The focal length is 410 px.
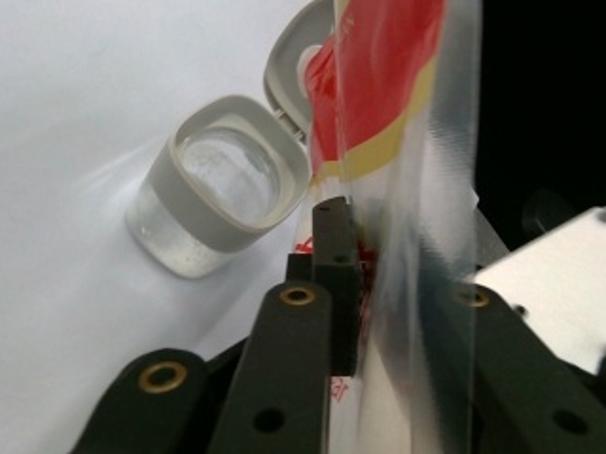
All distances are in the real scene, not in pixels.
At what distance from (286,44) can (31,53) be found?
0.186 meters

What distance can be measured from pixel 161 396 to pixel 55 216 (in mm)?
243

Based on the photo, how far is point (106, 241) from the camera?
26.9cm

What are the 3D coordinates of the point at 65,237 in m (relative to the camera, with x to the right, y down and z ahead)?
(-0.146, 0.006, 0.256)

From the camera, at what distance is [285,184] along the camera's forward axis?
252mm

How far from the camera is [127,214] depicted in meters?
0.278

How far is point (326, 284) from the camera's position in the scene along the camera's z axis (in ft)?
0.279

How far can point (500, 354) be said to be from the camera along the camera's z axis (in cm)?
6.0

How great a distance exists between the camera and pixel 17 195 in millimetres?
251

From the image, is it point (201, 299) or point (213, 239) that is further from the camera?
point (201, 299)

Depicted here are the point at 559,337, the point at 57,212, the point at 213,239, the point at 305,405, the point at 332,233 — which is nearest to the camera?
the point at 305,405

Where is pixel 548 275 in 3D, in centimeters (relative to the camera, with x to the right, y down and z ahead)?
(8.2, 1.6, 13.4)

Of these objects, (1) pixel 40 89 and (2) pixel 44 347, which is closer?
(2) pixel 44 347

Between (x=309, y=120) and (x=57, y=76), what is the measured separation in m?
0.182

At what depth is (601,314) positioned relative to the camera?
12.6cm

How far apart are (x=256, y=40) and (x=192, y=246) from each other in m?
0.259

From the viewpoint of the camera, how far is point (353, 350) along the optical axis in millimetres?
87
